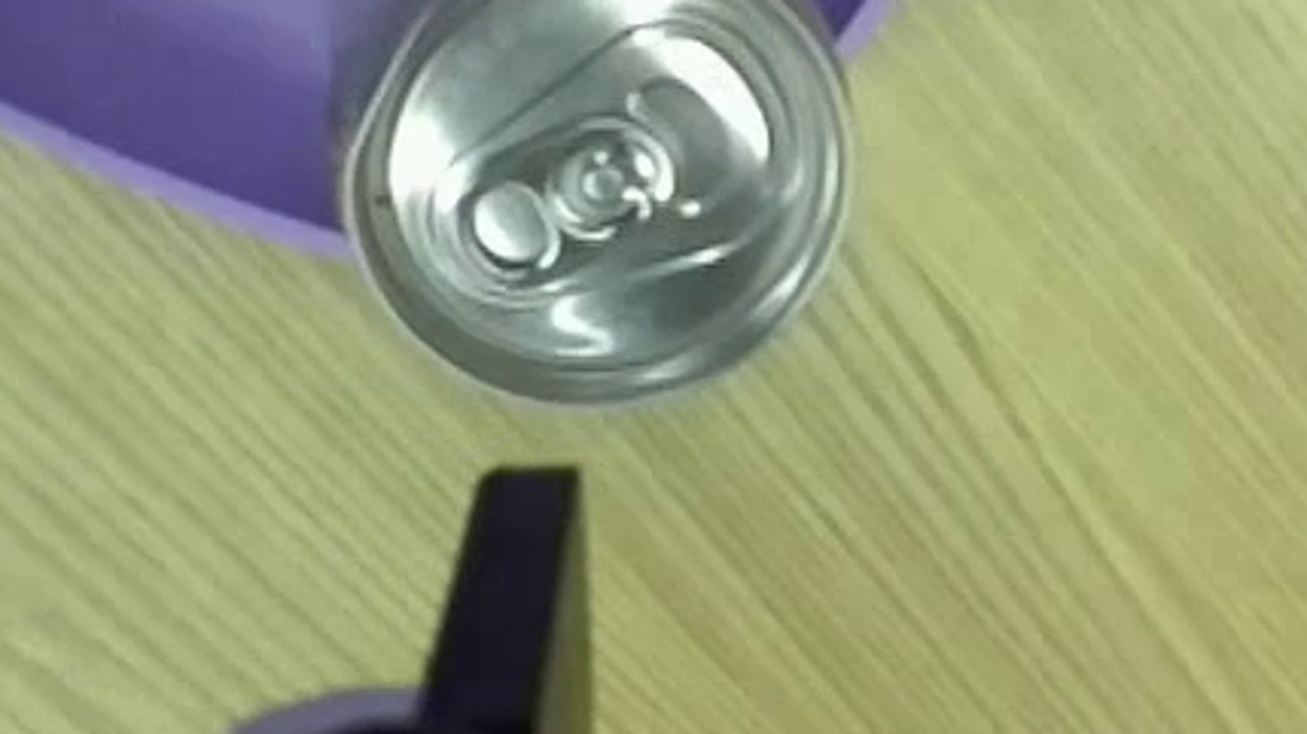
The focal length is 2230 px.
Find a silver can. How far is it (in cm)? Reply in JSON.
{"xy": [592, 83], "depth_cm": 22.9}
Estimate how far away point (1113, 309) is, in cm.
37.6
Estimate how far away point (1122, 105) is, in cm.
36.0
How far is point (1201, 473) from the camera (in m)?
0.393
